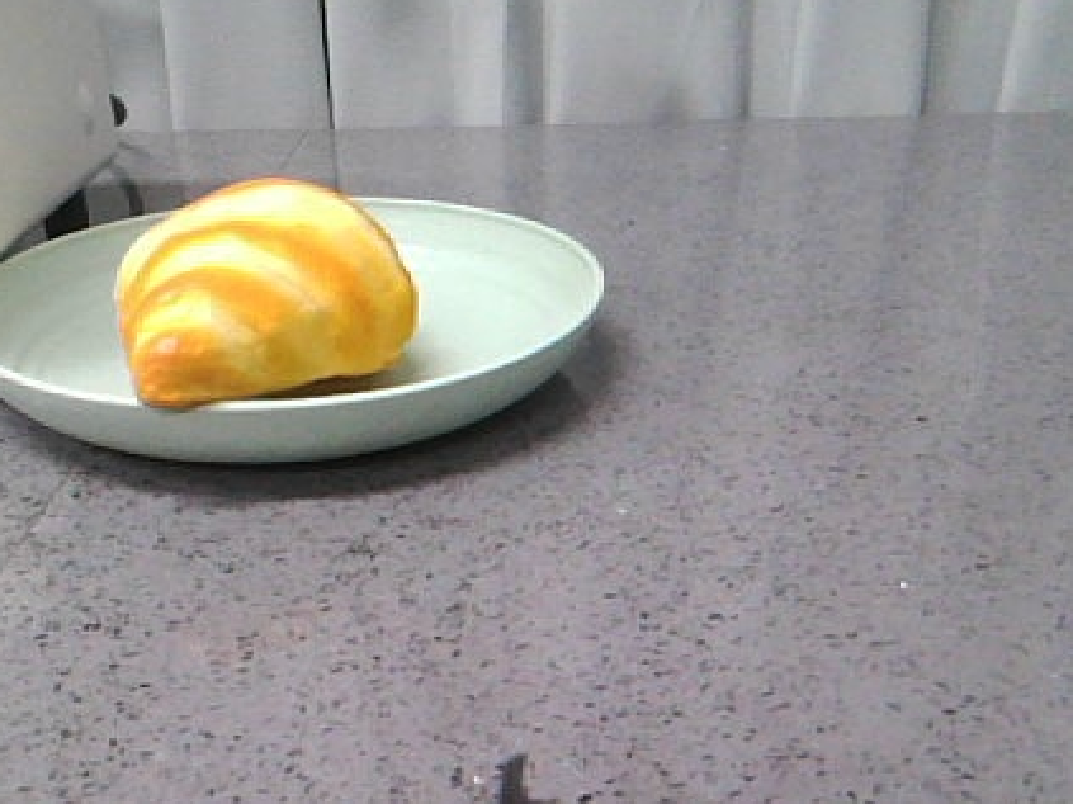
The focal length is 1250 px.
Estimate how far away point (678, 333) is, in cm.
42.0
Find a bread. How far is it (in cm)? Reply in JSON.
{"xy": [267, 290], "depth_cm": 31.2}
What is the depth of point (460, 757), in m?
0.23
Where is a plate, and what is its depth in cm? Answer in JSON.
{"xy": [511, 292], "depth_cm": 42.1}
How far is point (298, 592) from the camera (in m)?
0.28
